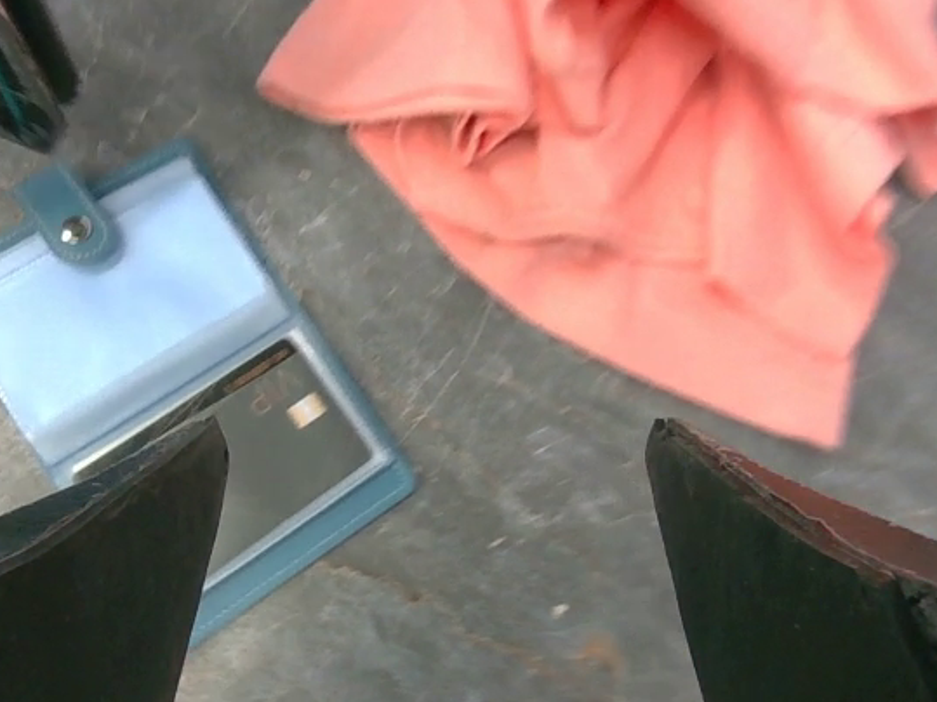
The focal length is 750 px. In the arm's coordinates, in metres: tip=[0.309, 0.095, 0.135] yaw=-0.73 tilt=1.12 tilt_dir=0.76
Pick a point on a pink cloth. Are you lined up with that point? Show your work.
Pink cloth: pixel (638, 103)
Where the gripper would land if it went straight down: (386, 471)
Gap right in the image ≈ 0.090 m
Gap up in the image ≈ 0.137 m
Image right, in the arm's axes = (cos(yaw), sin(yaw)) = (cos(-0.73), sin(-0.73)) = (0.745, -0.667)
Image up, in the arm's axes = (-sin(yaw), cos(yaw)) = (0.667, 0.745)
Move = gap right · image right + gap up · image up = 0.090 · (0.745, -0.667) + 0.137 · (0.667, 0.745) = (0.158, 0.042) m
New position = tip + move = (0.309, 0.095) + (0.158, 0.042) = (0.467, 0.137) m
Distance to move = √(0.158² + 0.042²) = 0.163 m
Lined up (within 0.02 m)? 0.163 ≥ 0.02, so no
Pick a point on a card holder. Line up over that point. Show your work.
Card holder: pixel (131, 322)
Where the gripper would land if it went straight down: (386, 471)
Gap right in the image ≈ -0.089 m
Gap up in the image ≈ 0.050 m
Image right, in the arm's axes = (cos(yaw), sin(yaw)) = (cos(-0.73), sin(-0.73)) = (0.745, -0.667)
Image up, in the arm's axes = (-sin(yaw), cos(yaw)) = (0.667, 0.745)
Move = gap right · image right + gap up · image up = -0.089 · (0.745, -0.667) + 0.050 · (0.667, 0.745) = (-0.033, 0.097) m
New position = tip + move = (0.309, 0.095) + (-0.033, 0.097) = (0.276, 0.192) m
Distance to move = √((-0.033)² + 0.097²) = 0.102 m
Lined up to begin with (within 0.02 m)? 0.102 ≥ 0.02, so no
